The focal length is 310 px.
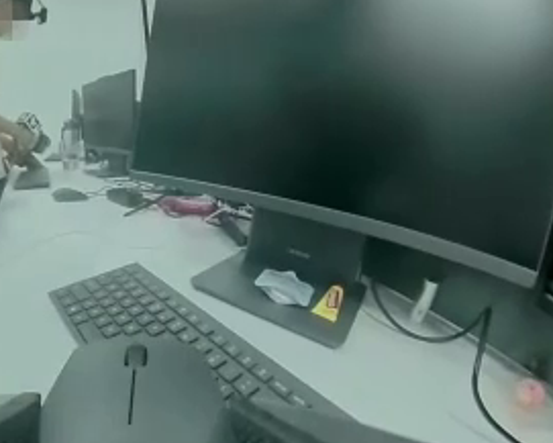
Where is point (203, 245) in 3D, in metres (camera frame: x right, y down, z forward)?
(-0.133, 0.045, 0.568)

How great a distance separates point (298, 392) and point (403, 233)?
193 mm

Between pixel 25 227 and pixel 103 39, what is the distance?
268.8cm

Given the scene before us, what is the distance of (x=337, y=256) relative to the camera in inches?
18.29

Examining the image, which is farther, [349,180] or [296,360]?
[349,180]

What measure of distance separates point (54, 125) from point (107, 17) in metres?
1.158

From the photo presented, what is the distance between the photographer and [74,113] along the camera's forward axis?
4.483 ft

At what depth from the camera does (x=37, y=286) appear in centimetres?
31.2

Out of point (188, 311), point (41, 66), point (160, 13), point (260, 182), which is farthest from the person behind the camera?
point (41, 66)

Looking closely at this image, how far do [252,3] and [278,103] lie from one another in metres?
0.148

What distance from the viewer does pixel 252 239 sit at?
510mm

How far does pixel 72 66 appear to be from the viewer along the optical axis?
2191 mm

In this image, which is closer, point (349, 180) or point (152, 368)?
point (152, 368)

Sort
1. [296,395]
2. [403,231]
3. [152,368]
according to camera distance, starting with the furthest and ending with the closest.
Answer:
[403,231], [296,395], [152,368]

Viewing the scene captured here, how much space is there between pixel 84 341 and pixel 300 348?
23.1cm

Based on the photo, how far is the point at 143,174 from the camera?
459 millimetres

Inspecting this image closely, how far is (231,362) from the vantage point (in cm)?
25.6

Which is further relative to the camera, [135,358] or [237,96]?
[237,96]

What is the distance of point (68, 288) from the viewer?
12.17 inches

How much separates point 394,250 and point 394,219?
0.167 metres

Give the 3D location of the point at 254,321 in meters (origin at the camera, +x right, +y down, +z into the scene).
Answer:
(-0.022, 0.118, 0.367)

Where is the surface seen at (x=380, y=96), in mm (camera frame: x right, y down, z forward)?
(116, -130, 346)

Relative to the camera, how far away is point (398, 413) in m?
0.278
